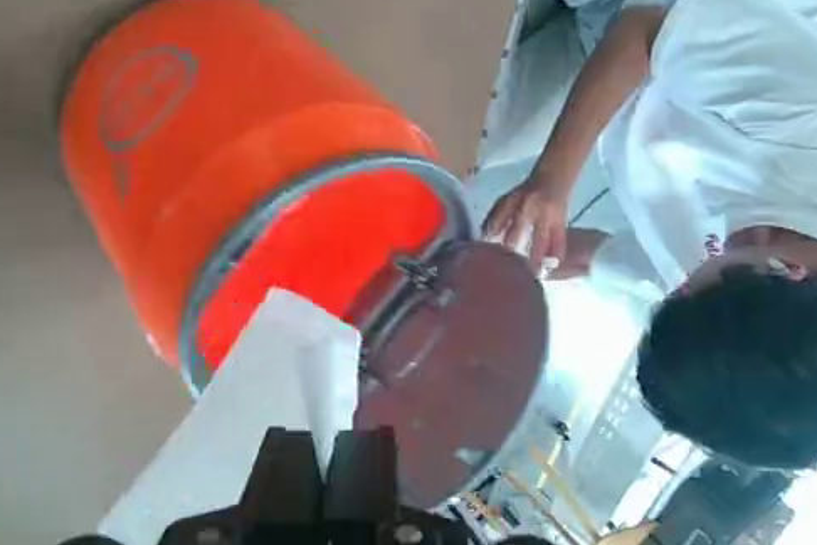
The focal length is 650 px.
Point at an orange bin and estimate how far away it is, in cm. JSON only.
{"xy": [237, 169], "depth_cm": 27.4}
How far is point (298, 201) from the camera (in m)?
0.267
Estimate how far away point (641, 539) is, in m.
2.479
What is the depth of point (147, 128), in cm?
30.9
